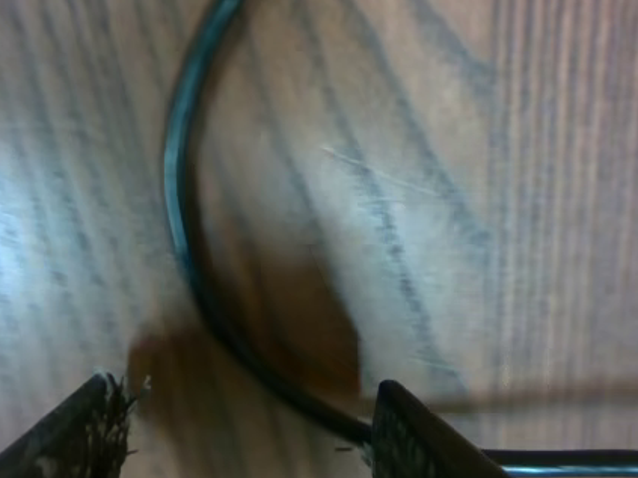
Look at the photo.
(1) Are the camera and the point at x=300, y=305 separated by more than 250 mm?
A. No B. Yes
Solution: A
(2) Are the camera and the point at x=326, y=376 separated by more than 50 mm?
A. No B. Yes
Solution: B
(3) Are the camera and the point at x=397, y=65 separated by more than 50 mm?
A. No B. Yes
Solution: B
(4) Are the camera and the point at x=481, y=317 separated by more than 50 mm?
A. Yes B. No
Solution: A
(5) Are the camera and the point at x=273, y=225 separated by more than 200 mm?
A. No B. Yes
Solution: A
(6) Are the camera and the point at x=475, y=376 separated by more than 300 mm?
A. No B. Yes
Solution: A
